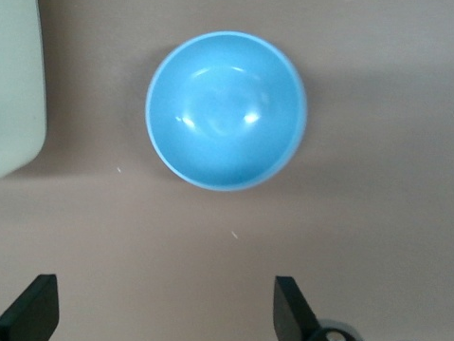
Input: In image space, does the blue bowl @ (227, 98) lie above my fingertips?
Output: yes
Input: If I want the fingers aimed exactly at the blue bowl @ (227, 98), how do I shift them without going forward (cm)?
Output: 4.5 cm right, 10.2 cm up
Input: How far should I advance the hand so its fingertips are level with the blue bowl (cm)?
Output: 17.8 cm
